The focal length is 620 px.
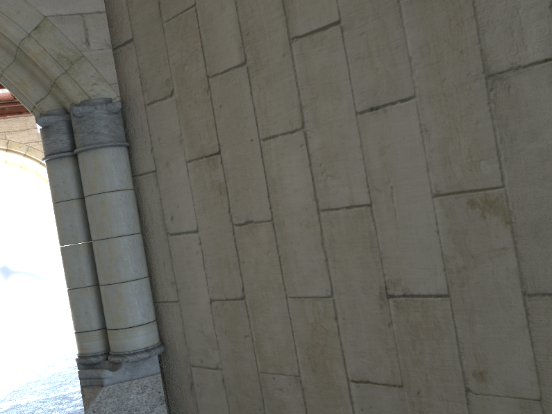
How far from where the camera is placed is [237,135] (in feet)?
8.90

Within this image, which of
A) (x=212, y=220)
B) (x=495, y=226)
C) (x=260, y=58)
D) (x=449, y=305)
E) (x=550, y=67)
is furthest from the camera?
(x=212, y=220)

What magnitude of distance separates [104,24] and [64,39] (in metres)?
0.22

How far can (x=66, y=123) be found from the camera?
3.19m

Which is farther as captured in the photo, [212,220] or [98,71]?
[98,71]

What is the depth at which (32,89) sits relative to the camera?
3.18m

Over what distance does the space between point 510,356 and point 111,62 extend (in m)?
2.33

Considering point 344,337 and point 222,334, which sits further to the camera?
point 222,334

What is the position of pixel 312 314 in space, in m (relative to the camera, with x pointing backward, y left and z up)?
(-2.53, -0.15, -0.44)

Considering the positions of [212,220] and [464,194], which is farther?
[212,220]

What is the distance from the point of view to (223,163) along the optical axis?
279cm

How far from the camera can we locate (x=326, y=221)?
2430 mm

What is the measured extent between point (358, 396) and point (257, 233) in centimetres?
80

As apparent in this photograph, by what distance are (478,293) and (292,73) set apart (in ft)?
3.60

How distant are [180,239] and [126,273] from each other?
33cm

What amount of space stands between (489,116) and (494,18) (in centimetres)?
29

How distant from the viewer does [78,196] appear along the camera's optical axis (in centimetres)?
319

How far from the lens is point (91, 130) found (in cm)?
308

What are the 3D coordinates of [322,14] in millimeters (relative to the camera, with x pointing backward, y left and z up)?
(-2344, -174, 721)

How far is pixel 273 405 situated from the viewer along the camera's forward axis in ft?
8.98

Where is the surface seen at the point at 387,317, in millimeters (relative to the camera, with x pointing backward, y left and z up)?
(-2287, -411, -408)

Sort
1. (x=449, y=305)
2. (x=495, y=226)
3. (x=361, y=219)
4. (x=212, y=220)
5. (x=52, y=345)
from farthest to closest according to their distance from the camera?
1. (x=52, y=345)
2. (x=212, y=220)
3. (x=361, y=219)
4. (x=449, y=305)
5. (x=495, y=226)

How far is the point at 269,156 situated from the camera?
8.52 feet
